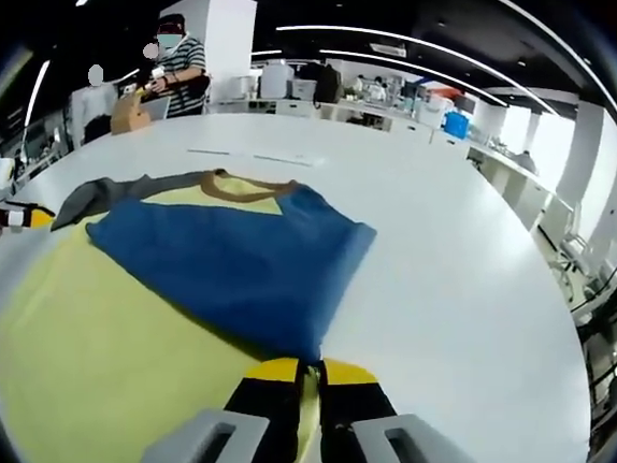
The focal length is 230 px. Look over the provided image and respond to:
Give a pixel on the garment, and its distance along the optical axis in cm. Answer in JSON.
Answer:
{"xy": [158, 294], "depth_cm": 13.5}

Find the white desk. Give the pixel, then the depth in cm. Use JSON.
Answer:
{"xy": [460, 284], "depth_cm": 17.0}

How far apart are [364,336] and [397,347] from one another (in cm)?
2.3

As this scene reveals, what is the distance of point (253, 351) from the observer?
114 mm

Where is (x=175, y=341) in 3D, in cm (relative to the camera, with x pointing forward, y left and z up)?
(11.0, 8.2, -6.5)

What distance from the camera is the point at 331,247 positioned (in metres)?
0.183

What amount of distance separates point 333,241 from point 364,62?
5.849 metres

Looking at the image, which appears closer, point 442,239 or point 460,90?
point 442,239

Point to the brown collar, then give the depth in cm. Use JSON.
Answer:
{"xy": [246, 186], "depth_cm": 27.0}

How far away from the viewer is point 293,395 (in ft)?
0.224

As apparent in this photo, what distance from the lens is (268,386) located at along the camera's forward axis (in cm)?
7.3

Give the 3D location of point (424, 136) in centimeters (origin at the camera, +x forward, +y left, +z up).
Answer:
(181.4, -107.6, 91.0)

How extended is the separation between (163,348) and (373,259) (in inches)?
6.82

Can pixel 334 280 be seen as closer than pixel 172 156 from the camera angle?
Yes

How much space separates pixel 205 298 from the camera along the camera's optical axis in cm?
13.4

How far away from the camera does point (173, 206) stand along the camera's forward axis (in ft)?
0.737

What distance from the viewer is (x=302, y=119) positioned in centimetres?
78.0

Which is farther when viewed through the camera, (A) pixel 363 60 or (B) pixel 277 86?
(A) pixel 363 60

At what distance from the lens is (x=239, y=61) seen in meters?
2.361

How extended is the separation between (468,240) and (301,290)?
22.3 centimetres
